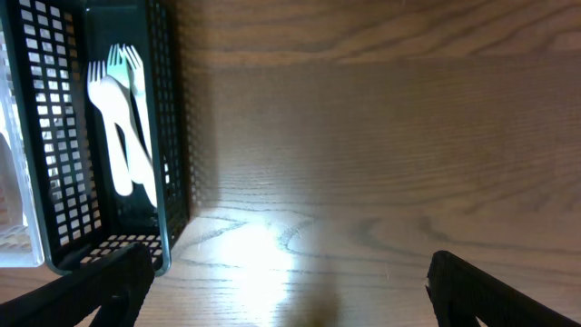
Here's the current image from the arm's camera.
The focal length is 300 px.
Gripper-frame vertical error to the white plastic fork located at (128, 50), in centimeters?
5.0 centimeters up.
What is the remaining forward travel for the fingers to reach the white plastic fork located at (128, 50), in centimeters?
About 26.7 centimeters.
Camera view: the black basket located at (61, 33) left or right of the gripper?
Left.
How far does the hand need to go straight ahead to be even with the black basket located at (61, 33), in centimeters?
About 25.4 centimeters.
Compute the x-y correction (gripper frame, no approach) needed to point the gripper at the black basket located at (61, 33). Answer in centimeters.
23.4 centimeters left / 6.7 centimeters up.
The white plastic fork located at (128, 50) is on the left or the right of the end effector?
Left.
